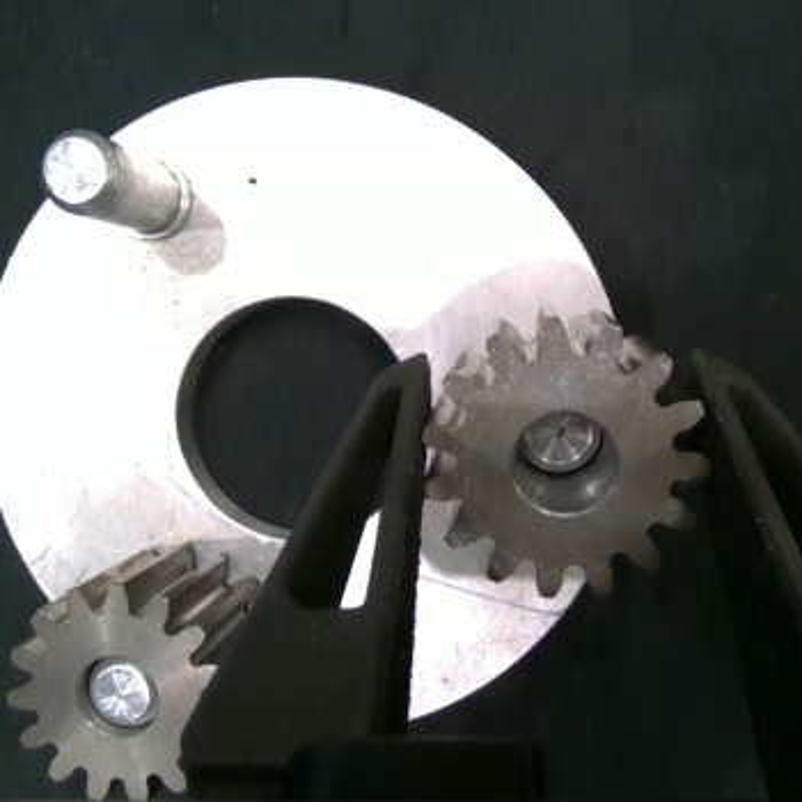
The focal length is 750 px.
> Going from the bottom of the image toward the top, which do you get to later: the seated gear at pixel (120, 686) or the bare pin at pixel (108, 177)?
the bare pin
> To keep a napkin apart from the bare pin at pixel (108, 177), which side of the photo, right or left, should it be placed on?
right
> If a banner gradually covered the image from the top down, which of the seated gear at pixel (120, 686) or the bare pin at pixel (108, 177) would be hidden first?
the bare pin
